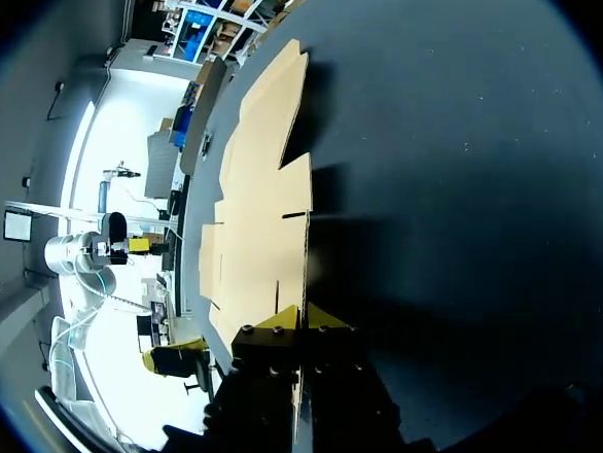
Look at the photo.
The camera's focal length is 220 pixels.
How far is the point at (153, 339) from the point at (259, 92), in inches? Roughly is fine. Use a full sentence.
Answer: The direct distance between the point at (153, 339) and the point at (259, 92) works out to 138 inches.
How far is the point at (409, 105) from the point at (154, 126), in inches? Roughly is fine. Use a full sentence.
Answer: The direct distance between the point at (409, 105) and the point at (154, 126) works out to 146 inches.
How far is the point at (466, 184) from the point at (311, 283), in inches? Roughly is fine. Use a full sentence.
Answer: The direct distance between the point at (466, 184) and the point at (311, 283) works out to 4 inches.
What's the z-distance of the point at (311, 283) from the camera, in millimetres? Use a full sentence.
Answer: The point at (311, 283) lies at roughly 144 millimetres from the camera.
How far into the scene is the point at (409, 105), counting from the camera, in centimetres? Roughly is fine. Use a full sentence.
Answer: The range from the camera to the point at (409, 105) is 10 centimetres.
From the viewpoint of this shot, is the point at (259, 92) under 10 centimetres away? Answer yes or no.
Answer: No
